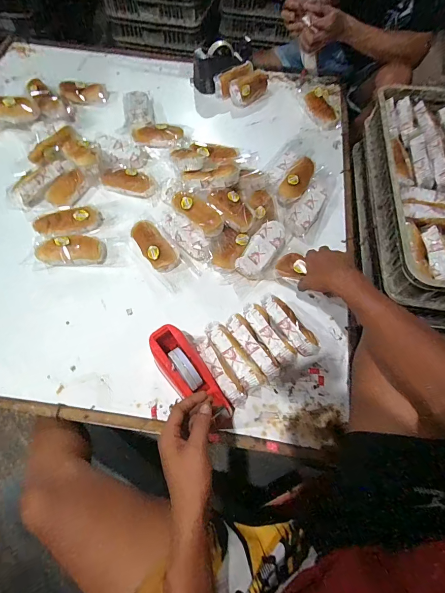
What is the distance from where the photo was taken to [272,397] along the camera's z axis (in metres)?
0.64

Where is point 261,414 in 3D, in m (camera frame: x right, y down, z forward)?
(0.078, 0.236, 0.628)

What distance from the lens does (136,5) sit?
134.0cm

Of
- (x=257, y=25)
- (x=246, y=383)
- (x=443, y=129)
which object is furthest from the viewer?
(x=257, y=25)

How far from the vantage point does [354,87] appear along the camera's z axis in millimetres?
1123

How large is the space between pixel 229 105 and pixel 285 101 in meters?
0.18

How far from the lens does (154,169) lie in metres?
0.88

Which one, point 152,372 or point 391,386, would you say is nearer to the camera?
point 391,386

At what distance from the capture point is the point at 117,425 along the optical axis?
2.008 ft

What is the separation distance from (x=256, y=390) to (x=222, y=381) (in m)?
0.10

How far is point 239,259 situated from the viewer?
27.79 inches

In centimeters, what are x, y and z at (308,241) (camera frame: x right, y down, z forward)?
(21.3, -13.7, 77.8)

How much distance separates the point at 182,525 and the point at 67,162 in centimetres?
86.6

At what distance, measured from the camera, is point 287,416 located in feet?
2.04

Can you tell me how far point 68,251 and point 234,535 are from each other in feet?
2.11

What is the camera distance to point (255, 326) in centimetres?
63.3

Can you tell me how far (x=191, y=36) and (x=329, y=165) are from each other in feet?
3.42

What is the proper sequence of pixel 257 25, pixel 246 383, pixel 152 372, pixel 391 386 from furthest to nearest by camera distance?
1. pixel 257 25
2. pixel 152 372
3. pixel 246 383
4. pixel 391 386

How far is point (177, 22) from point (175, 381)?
155.2cm

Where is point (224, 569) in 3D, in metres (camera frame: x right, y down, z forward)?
(0.003, 0.391, 0.449)

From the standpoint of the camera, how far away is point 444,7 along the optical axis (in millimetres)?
969

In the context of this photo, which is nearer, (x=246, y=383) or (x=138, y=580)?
(x=138, y=580)

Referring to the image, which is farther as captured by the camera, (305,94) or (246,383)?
(305,94)
